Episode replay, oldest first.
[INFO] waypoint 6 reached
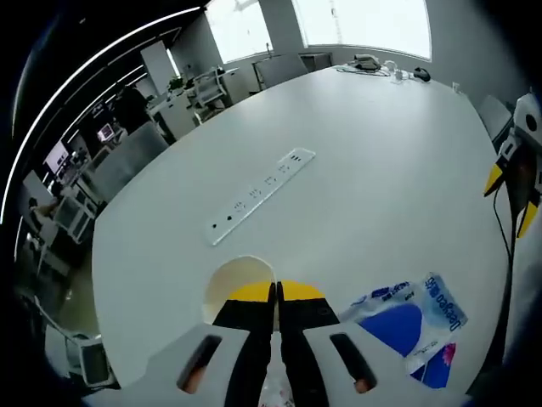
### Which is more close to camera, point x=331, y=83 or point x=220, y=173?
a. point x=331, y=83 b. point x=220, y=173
b.

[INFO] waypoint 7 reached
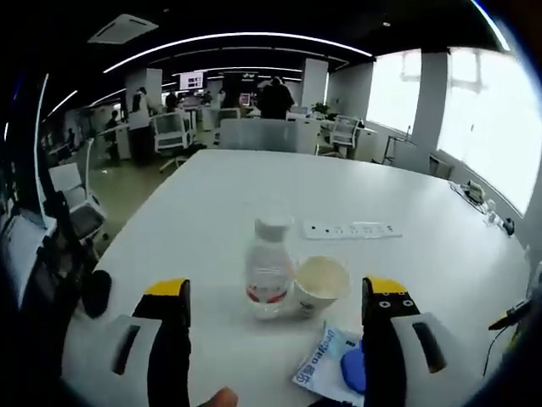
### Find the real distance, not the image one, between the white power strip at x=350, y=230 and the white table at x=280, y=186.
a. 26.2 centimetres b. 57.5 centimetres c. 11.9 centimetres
a.

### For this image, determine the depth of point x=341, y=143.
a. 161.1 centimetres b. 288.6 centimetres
b.

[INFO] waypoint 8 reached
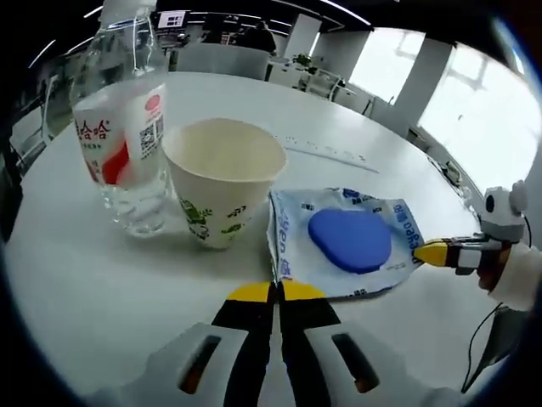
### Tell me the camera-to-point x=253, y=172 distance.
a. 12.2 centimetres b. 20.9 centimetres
a.

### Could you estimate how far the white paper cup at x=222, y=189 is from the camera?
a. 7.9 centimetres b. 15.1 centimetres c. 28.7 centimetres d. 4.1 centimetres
a.

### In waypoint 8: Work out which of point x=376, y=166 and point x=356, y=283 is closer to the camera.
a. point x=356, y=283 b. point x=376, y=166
a.

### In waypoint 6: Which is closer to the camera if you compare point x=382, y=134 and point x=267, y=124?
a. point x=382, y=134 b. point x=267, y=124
a.

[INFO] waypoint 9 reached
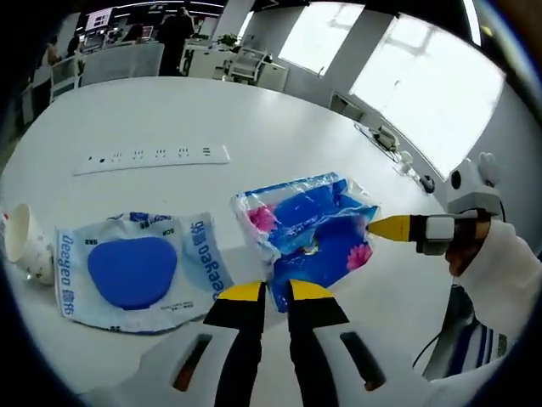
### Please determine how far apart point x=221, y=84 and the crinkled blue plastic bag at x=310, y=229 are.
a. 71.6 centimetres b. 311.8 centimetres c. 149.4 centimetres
a.

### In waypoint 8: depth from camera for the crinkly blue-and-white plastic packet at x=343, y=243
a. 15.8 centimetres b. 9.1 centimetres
a.

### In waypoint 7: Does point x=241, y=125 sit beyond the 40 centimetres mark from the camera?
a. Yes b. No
a.

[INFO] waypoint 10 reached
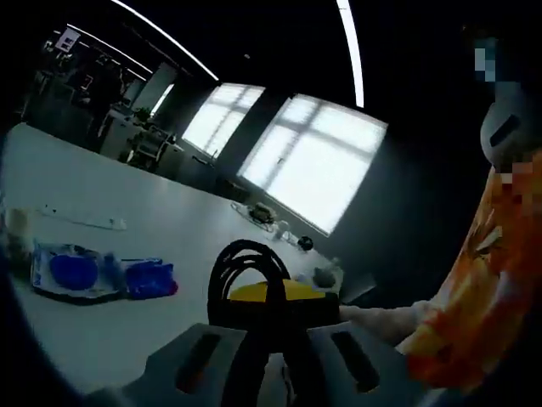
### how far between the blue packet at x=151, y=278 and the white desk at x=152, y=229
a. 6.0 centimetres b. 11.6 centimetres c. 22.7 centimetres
c.

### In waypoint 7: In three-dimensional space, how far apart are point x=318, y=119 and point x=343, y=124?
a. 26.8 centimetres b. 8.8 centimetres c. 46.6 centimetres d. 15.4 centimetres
c.

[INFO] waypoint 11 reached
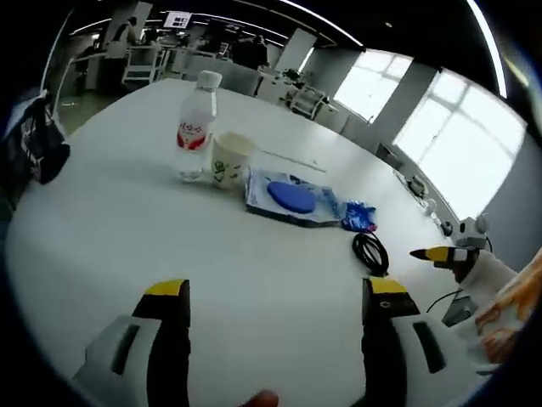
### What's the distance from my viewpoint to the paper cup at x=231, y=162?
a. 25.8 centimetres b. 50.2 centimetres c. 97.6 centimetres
a.

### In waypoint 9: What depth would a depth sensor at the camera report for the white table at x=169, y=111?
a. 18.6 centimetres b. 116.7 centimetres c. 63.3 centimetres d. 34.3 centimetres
d.

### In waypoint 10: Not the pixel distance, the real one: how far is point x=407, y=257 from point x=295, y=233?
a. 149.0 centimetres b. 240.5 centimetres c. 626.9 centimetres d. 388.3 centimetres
a.

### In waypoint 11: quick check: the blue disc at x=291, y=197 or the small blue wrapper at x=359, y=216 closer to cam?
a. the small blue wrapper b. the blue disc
b.

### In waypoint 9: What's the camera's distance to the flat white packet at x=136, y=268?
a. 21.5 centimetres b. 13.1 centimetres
b.

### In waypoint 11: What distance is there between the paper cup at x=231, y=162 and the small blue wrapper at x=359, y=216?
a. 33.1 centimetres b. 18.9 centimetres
a.

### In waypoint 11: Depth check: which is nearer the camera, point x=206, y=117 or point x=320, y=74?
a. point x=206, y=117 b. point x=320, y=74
a.

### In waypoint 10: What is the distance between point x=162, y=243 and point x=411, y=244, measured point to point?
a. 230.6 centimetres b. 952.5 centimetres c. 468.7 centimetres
a.

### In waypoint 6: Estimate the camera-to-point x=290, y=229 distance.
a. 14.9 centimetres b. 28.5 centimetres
b.

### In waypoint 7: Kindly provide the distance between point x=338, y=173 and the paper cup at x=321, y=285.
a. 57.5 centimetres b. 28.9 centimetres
a.

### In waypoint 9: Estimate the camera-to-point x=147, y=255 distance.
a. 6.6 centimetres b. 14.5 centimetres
b.

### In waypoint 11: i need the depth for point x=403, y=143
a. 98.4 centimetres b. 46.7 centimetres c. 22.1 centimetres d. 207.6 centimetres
d.

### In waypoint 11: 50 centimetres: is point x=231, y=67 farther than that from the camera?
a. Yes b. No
a.

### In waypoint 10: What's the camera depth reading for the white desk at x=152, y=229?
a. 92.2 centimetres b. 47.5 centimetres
b.

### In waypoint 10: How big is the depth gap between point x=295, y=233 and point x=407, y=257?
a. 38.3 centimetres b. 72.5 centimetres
b.

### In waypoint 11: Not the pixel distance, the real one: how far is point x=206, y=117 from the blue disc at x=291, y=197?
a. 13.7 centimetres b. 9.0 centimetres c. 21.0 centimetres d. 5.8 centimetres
c.

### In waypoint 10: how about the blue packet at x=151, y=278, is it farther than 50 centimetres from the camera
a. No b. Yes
a.

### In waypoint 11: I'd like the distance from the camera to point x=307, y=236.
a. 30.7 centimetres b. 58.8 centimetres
a.

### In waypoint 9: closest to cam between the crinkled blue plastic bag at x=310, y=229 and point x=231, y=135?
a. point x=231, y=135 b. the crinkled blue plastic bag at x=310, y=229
b.

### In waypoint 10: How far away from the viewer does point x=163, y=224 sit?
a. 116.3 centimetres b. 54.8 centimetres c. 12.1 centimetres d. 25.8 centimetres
b.

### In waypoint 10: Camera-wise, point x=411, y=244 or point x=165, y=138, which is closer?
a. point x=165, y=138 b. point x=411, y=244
b.

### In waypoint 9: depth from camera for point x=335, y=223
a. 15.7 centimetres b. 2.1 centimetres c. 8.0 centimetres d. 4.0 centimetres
a.

